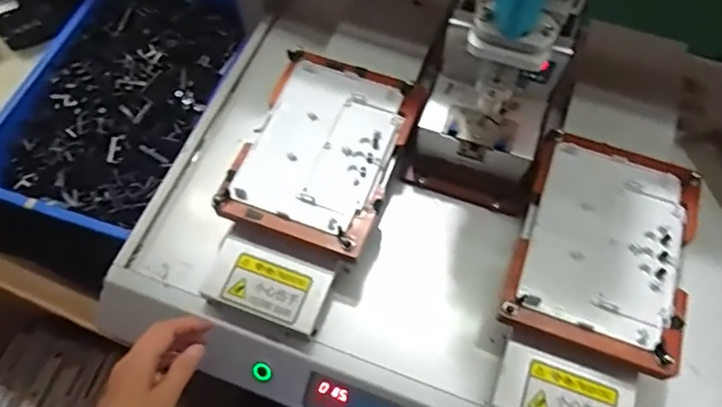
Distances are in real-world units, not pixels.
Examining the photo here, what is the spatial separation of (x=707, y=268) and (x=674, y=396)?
0.476 feet

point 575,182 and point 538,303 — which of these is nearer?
point 538,303

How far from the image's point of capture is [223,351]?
1.800 feet

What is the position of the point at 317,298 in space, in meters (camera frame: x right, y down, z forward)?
(-0.043, 0.094, 0.536)

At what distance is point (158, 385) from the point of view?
474 mm

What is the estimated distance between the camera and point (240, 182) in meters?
0.557

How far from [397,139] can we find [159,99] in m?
0.384

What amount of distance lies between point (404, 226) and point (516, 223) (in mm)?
124

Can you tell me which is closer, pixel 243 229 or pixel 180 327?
pixel 180 327

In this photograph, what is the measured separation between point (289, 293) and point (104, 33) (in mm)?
571

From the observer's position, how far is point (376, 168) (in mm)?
565

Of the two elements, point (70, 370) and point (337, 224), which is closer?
point (337, 224)

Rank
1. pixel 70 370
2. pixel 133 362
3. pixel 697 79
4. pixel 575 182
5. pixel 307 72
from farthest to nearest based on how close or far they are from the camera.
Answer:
pixel 70 370
pixel 697 79
pixel 307 72
pixel 575 182
pixel 133 362

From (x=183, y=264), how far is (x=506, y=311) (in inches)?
13.33

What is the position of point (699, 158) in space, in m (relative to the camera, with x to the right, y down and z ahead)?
(0.395, -0.052, 0.633)

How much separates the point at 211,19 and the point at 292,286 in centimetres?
50.2

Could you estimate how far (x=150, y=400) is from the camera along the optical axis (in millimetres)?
462

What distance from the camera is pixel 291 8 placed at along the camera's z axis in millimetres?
759

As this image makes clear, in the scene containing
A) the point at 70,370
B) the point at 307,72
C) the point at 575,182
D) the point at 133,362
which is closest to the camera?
the point at 133,362

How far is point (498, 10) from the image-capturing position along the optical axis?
40.6 cm

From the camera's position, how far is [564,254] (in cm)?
52.3

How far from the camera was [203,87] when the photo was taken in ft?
2.596

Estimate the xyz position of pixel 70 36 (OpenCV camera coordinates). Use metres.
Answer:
(-0.444, -0.255, 0.831)
